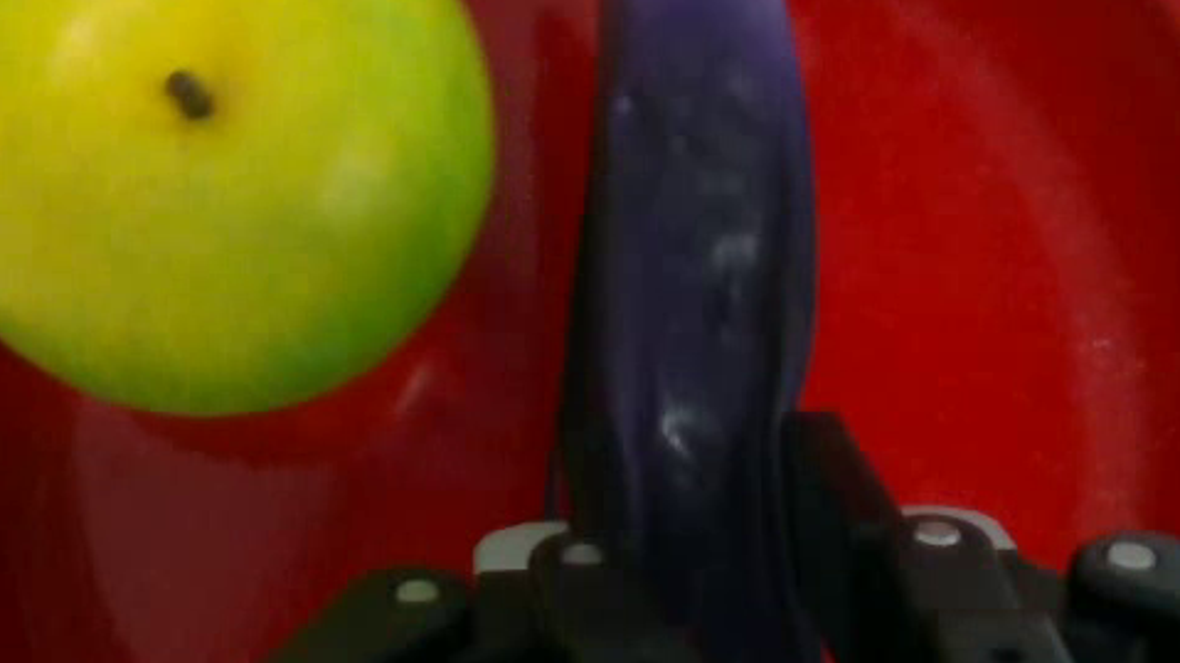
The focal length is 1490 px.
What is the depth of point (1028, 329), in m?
0.253
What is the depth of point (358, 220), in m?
0.196
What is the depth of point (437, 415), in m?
0.247
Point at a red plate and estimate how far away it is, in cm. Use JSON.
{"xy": [40, 573], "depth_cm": 23.7}
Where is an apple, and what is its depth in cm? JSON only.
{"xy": [200, 124], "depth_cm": 19.0}
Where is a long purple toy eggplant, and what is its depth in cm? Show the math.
Pixel: (698, 245)
Opposite edges: (585, 238), (814, 233)
Apparent span = sqrt((814 - 585)^2 + (238 - 233)^2) = 229 px
True span ≈ 2.9 cm
Distance from the camera = focal length * true span / apparent span = 1490 * 2.9 / 229 = 18.9 cm
